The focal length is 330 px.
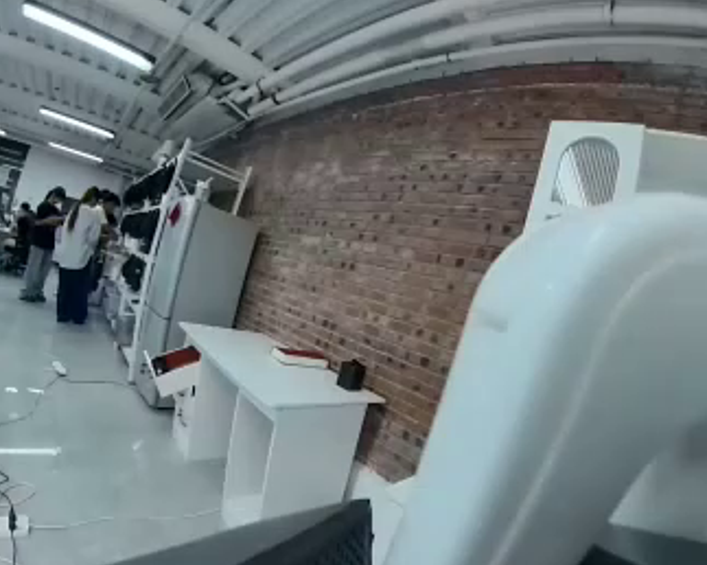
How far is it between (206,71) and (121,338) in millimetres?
2837

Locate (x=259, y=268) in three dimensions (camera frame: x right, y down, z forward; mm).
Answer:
(-752, -120, 2702)

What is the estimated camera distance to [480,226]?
4.674 feet

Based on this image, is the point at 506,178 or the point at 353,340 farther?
the point at 353,340

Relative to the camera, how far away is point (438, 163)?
168.4 centimetres

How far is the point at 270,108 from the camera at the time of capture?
288.5cm

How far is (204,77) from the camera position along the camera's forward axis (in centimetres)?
322.1

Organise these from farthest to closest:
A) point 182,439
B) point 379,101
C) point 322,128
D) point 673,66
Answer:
point 322,128
point 379,101
point 182,439
point 673,66

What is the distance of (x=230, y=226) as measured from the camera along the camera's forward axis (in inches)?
100.29

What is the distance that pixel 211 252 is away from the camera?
2467 millimetres

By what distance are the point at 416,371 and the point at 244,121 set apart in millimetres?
3234

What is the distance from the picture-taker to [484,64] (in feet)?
5.332

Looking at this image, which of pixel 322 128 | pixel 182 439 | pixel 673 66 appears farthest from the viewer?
pixel 322 128

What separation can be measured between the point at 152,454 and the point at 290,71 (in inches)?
104.01

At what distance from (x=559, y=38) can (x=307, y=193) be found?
1841mm

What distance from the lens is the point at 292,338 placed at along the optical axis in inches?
86.79

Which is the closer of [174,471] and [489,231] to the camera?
[489,231]

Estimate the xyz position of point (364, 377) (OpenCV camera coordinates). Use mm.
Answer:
(47, 497, 1695)

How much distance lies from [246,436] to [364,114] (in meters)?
2.098

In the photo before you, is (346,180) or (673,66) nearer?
(673,66)

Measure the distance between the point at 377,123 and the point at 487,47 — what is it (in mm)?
831

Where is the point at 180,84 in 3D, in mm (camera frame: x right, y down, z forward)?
(-1860, -2081, 3240)

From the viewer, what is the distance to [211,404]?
1.828 metres
